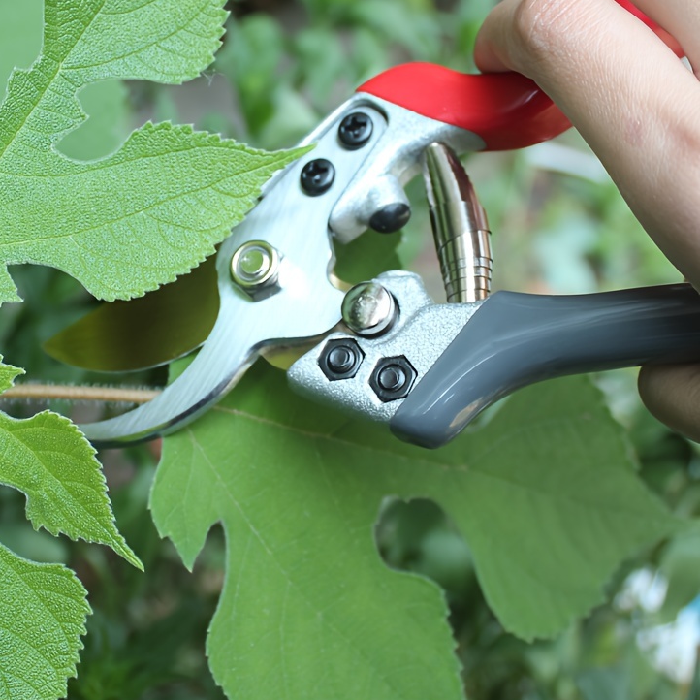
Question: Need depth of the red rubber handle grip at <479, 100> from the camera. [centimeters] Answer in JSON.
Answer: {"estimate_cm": 25.6}

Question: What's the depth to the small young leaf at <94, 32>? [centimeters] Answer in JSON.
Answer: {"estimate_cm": 23.5}

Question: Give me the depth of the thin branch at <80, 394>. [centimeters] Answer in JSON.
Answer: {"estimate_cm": 26.5}

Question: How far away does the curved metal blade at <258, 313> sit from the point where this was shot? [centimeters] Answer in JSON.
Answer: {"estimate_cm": 26.0}

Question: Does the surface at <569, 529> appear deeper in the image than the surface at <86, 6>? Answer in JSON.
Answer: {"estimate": true}

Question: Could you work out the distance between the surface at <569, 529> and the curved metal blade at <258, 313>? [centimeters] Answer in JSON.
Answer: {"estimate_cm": 8.3}

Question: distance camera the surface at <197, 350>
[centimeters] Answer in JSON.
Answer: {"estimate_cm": 26.7}

